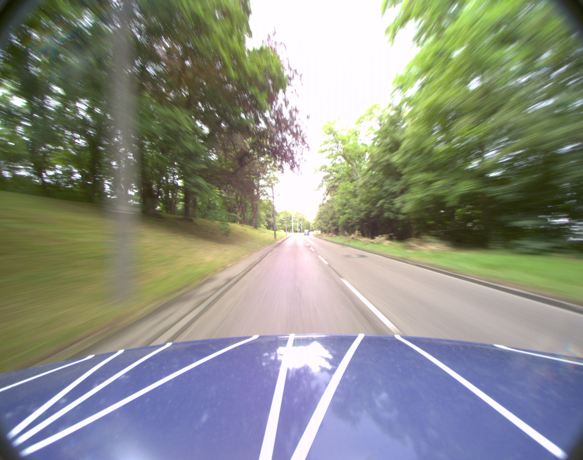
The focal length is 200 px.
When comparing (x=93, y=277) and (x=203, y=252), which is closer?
(x=93, y=277)

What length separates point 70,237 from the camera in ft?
21.7

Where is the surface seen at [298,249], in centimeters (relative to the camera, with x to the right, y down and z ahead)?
(53, 153, 1826)

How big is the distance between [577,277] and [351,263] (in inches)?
251

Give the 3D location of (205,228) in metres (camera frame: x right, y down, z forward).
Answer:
(-8.29, -0.34, 19.35)

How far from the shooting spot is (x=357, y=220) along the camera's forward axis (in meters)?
23.9

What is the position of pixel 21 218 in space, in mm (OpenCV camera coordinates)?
(-8678, -426, 6556)

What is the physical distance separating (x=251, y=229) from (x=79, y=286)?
110 ft

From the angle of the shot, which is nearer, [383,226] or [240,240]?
[240,240]

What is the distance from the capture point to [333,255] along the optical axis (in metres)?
13.3

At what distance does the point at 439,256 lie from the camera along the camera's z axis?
8449 millimetres

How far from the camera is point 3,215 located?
6.22 meters

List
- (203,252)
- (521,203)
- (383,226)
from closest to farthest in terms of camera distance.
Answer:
(521,203), (203,252), (383,226)

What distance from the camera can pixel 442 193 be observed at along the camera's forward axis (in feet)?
28.0

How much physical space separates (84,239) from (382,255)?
12849 millimetres

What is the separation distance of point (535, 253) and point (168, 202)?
39589mm

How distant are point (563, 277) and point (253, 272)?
869 centimetres

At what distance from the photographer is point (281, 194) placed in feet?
159

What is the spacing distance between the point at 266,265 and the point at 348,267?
393 cm

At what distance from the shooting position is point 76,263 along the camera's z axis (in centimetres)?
548

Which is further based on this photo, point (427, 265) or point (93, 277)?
point (427, 265)

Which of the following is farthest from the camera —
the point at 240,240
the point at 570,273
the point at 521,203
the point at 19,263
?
the point at 240,240

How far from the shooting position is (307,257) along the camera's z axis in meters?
12.5
